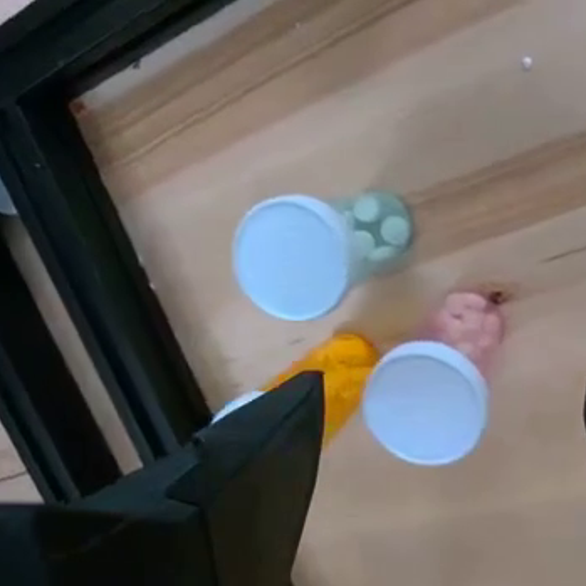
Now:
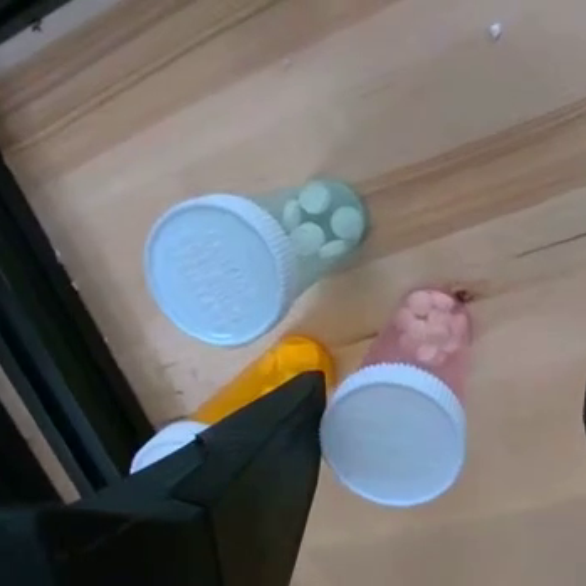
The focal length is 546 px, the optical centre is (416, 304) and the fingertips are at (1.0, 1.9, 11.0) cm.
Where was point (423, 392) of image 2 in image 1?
[453, 365]
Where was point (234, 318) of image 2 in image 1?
[305, 297]
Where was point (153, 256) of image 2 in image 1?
[240, 244]
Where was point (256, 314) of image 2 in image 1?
[324, 294]
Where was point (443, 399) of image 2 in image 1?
[469, 374]
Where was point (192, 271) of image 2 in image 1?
[272, 256]
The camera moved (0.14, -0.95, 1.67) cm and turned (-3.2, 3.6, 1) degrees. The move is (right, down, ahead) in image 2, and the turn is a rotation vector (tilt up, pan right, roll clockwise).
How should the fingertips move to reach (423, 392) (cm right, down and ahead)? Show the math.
In image 1: (453, 365)
Lens distortion: small
Without the rotation = (453, 365) rotated by (3.2, -3.6, -1) degrees = (419, 334)
Disparity in y = 334 - 392 = -58 px
Pixels from centre = 334 - 304 = 30 px
Depth = (focal length * move down - pixels from centre * move ahead) / disparity = (546 * (-0.95) - 30 * 1.67) / (-58) = (-518.7 - 50.1) / (-58) = -568.8 / (-58) = 9.8 cm
Right of the camera = (x - centre x) * depth / focal length = (423 - 416) * 9.8 / 546 = 0.1 cm
Down from the camera = (y - centre y) * depth / focal length = (392 - 304) * 9.8 / 546 = 1.6 cm
From the fingertips = (right, down, depth) - fingertips = (0.1, 1.6, 9.8) - (1.0, 1.9, 11.0) = (-0.9, -0.3, -1.2) cm
Between the fingers? yes
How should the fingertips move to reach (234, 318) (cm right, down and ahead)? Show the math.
In image 1: (305, 297)
Lens distortion: small
Without the rotation = (305, 297) rotated by (3.2, -3.6, -1) degrees = (268, 268)
Disparity in y = 268 - 318 = -50 px
Pixels from centre = 268 - 304 = -36 px
Depth = (focal length * move down - pixels from centre * move ahead) / disparity = (546 * (-0.95) - (-36) * 1.67) / (-50) = (-518.7 - (-60.12)) / (-50) = -458.58 / (-50) = 9.2 cm
Right of the camera = (x - centre x) * depth / focal length = (234 - 416) * 9.2 / 546 = -3.1 cm
Down from the camera = (y - centre y) * depth / focal length = (318 - 304) * 9.2 / 546 = 0.2 cm
From the fingertips = (right, down, depth) - fingertips = (-3.1, 0.2, 9.2) - (1.0, 1.9, 11.0) = (-4.1, -1.7, -1.8) cm
Between the fingers? no
